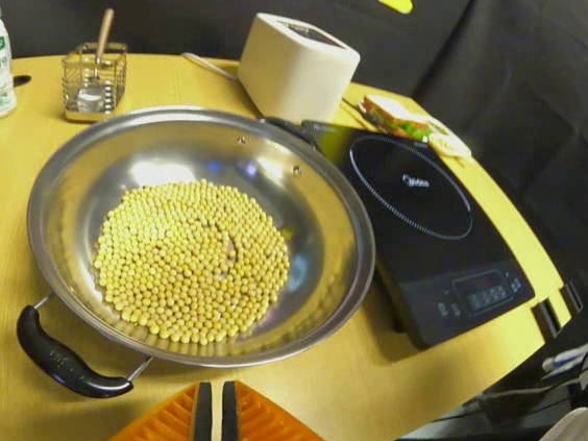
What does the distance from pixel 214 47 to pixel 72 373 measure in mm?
827

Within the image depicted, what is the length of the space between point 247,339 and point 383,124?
0.52 metres

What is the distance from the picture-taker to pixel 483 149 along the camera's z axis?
1189mm

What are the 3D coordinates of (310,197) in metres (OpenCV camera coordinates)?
(0.016, -0.025, 0.325)

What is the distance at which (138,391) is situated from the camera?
179 millimetres

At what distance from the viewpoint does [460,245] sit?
360 mm

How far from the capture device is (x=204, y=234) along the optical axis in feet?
0.93

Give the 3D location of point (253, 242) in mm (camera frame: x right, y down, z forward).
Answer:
(-36, 22, 296)

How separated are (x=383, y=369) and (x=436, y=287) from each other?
9.9 centimetres

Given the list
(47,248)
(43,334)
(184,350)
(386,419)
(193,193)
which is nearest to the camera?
(43,334)

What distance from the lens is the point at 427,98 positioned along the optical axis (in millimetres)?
1107

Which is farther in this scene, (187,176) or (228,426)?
(187,176)

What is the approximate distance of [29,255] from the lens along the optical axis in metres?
0.21

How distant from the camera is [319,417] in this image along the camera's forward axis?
0.21m

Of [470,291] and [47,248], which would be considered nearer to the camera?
[47,248]

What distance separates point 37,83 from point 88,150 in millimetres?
375

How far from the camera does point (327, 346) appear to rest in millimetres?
258
